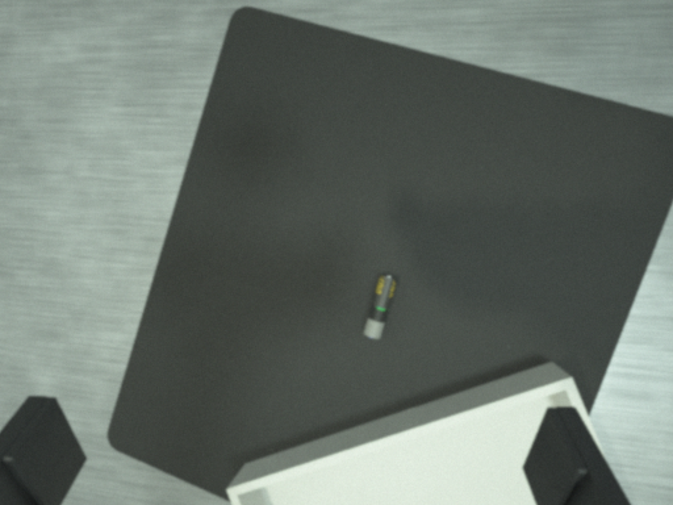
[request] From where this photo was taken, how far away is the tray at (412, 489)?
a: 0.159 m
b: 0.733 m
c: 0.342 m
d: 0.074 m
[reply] c: 0.342 m
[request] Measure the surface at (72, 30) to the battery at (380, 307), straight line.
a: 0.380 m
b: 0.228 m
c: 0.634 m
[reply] a: 0.380 m
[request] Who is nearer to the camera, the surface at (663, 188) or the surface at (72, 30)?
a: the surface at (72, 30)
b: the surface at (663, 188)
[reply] b: the surface at (663, 188)
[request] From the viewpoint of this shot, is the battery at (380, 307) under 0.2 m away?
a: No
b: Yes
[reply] a: No
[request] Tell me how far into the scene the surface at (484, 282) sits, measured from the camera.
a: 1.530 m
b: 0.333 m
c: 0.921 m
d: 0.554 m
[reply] b: 0.333 m
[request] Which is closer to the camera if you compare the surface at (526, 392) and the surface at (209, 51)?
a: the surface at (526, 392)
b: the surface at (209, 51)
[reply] a: the surface at (526, 392)
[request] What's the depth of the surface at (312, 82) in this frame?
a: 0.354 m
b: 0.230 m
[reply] a: 0.354 m
